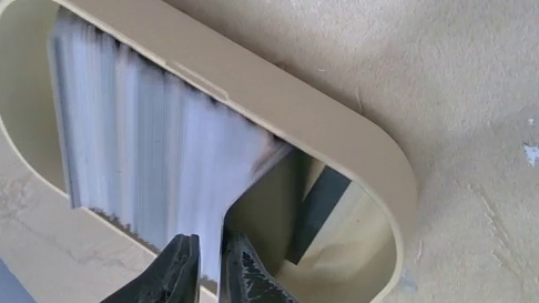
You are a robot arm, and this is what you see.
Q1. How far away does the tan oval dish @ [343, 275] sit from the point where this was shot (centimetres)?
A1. 20.7 cm.

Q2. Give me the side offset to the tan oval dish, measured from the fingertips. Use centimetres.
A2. 5.4 cm right.

